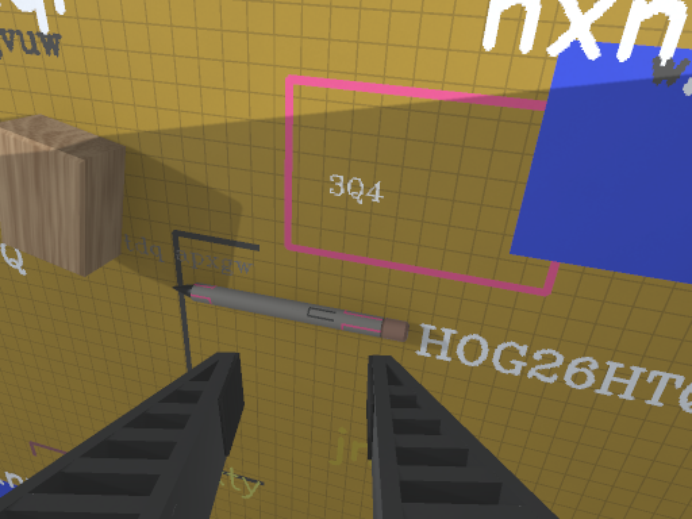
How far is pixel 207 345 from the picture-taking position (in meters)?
0.202

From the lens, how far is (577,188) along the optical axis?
13.7cm

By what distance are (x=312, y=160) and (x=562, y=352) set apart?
0.105 m

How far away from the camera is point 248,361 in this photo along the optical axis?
20.0 centimetres

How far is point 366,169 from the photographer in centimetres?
15.1

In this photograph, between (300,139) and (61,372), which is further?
(61,372)

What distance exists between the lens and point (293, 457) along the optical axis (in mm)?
219

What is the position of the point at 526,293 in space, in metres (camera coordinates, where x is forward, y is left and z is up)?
(0.155, -0.058, -0.011)

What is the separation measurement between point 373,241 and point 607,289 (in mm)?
74

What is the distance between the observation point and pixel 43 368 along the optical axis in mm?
238

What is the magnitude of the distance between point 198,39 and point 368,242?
0.271 ft

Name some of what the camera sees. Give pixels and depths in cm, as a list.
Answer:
- block (61,193): 15.9 cm
- pen (298,311): 17.4 cm

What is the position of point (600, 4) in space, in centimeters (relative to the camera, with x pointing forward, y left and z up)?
(11.8, -6.2, 6.2)

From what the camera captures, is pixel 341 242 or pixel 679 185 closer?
pixel 679 185

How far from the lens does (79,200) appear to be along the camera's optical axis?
0.518 feet

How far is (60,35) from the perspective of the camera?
0.158 meters

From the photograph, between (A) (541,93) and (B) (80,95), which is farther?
(B) (80,95)

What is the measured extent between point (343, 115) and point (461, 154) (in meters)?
0.037
